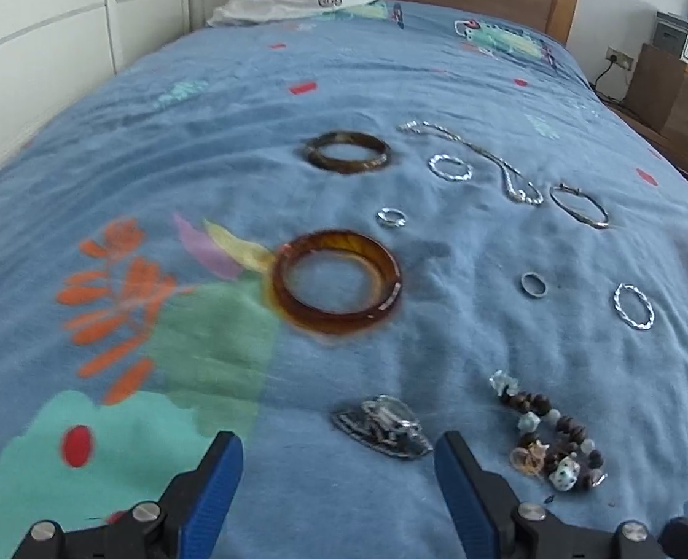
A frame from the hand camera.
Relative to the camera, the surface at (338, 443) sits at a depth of 16 cm.
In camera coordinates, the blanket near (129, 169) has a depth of 30 cm.
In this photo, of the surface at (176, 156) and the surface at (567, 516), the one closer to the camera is the surface at (567, 516).
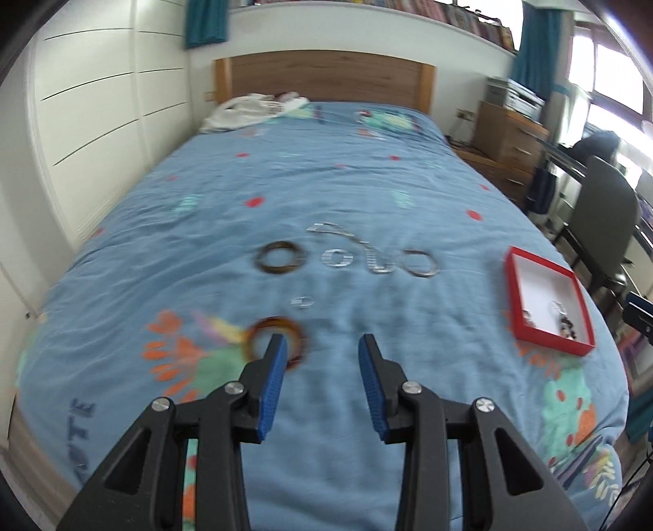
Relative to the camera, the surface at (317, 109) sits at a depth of 120 cm.
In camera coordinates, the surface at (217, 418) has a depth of 6 cm.
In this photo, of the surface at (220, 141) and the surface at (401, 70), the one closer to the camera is the surface at (220, 141).
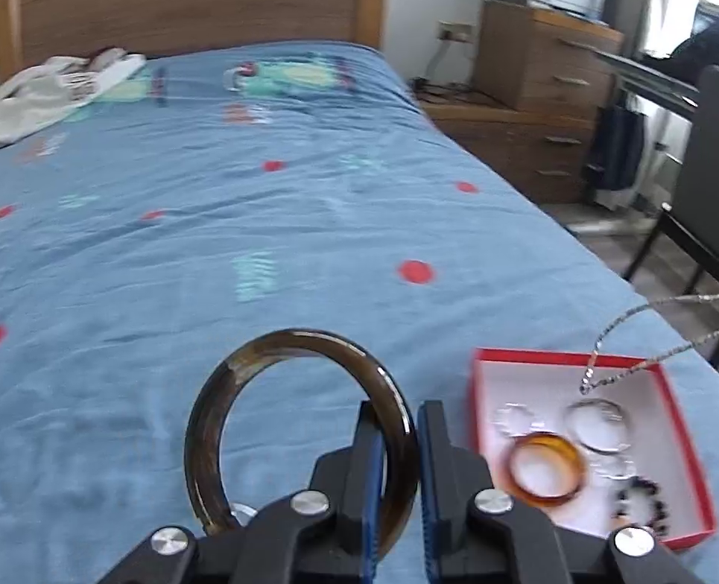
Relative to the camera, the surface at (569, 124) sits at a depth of 166 cm.
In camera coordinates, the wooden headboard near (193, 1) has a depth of 134 cm.
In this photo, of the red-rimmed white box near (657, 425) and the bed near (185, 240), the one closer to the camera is the red-rimmed white box.
